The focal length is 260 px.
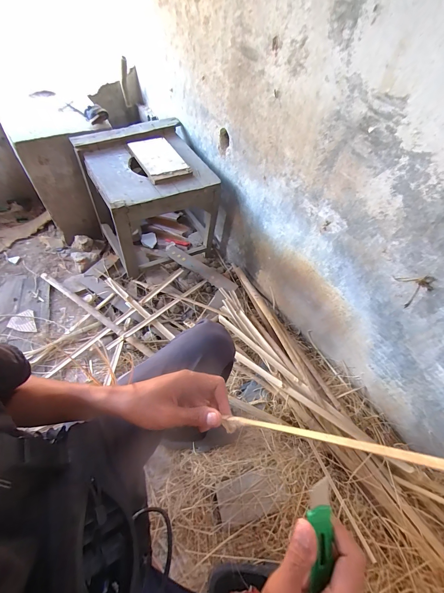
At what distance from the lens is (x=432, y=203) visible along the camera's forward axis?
1.730 feet

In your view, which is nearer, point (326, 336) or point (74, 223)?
point (326, 336)

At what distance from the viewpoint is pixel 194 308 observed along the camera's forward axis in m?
1.12

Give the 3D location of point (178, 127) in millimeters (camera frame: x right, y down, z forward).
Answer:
(-193, -743, 1161)

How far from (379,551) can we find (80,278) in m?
1.34

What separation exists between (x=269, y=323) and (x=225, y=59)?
0.90m

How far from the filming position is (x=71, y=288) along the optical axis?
3.625 ft

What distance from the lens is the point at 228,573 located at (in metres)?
0.67

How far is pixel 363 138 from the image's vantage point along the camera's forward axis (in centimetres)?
58.1

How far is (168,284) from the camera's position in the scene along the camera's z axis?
3.715ft

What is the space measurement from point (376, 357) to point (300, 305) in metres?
0.31

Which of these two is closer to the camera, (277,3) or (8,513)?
(8,513)

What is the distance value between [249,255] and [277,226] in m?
0.26

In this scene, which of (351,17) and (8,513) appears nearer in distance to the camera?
(8,513)

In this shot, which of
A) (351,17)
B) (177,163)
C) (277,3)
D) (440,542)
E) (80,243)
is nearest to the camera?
(351,17)

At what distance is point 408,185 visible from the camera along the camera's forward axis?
0.55 m

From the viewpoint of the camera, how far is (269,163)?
2.746 ft

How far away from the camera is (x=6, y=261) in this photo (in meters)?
1.18

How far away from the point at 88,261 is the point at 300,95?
1.01 metres

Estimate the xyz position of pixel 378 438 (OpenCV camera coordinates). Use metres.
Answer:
(0.513, 0.464, 0.862)

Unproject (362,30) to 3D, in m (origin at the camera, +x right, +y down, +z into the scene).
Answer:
(0.267, -0.505, 0.501)

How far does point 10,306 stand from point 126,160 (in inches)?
29.40

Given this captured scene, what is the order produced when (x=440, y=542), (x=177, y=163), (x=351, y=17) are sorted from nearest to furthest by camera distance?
1. (x=351, y=17)
2. (x=440, y=542)
3. (x=177, y=163)
